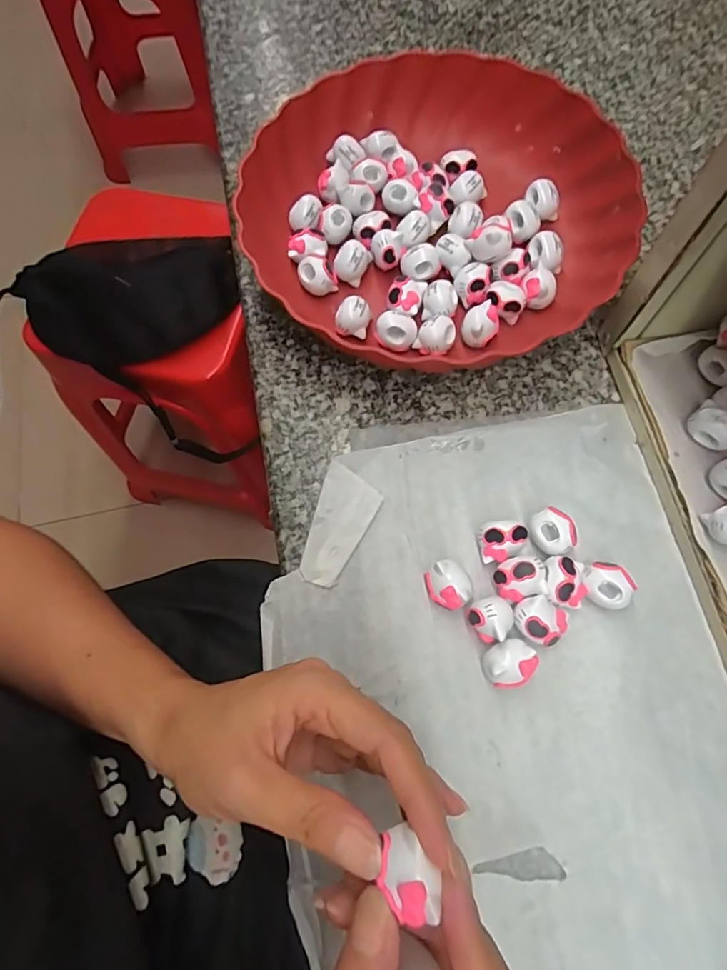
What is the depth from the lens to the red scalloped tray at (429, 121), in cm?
34.6
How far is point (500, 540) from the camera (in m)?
0.271
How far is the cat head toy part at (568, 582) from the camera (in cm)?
27.0
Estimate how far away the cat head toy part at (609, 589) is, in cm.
27.0
